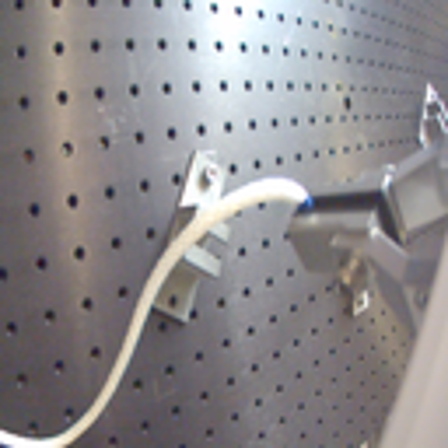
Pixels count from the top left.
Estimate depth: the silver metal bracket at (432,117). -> 19.1 in
